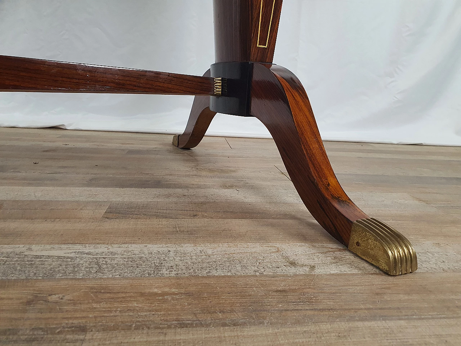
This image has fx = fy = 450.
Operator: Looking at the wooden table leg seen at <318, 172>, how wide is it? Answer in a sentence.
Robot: The physical width of the wooden table leg seen at <318, 172> comes out to 1.7 inches.
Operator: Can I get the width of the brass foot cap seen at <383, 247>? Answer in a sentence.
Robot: The brass foot cap seen at <383, 247> is approximately 1.4 inches in width.
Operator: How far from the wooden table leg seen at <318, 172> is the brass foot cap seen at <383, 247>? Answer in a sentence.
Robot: From the brass foot cap seen at <383, 247> to the wooden table leg seen at <318, 172> it is 4.3 inches.
